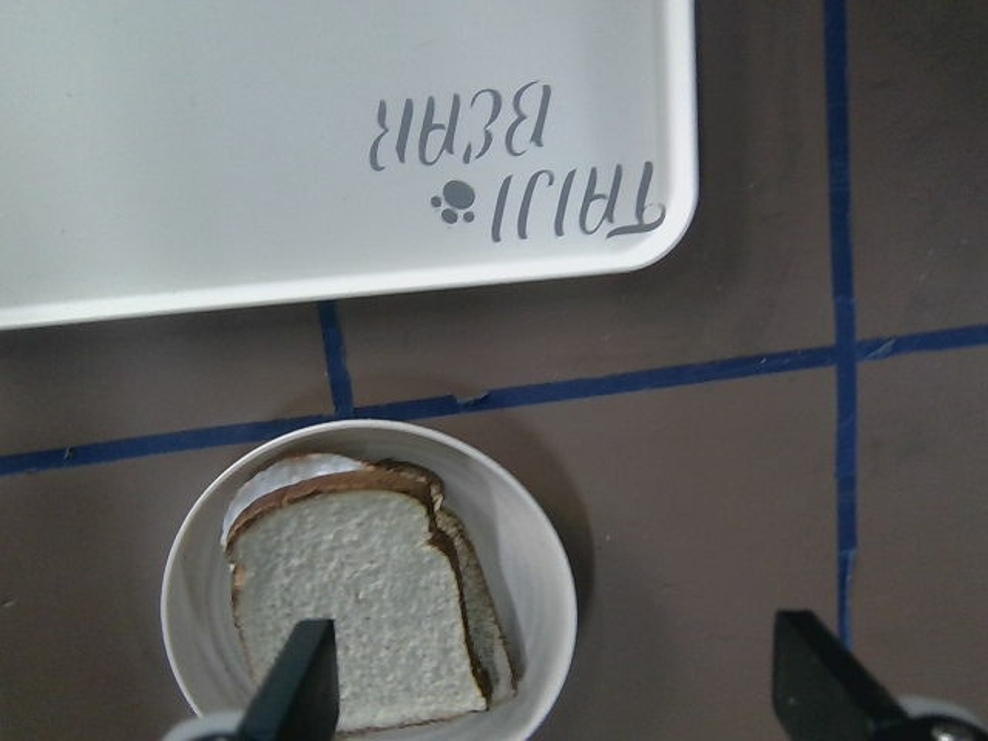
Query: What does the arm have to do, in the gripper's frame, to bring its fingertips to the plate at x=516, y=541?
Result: 0.1 inches to the left, 1.8 inches down and 7.4 inches forward
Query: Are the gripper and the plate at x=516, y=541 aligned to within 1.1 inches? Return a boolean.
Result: False
